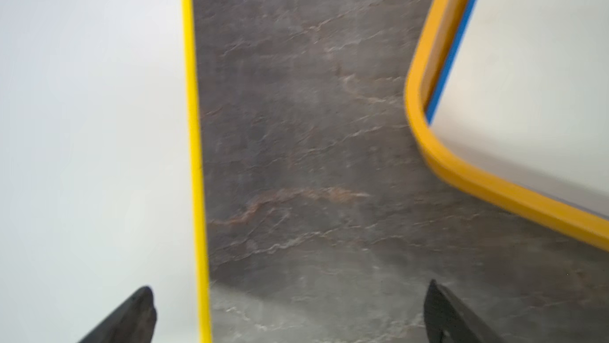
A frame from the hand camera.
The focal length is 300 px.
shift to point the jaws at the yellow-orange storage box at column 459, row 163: Right 4 inches and up 0 inches.
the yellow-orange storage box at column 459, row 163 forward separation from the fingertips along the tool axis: 3 inches.
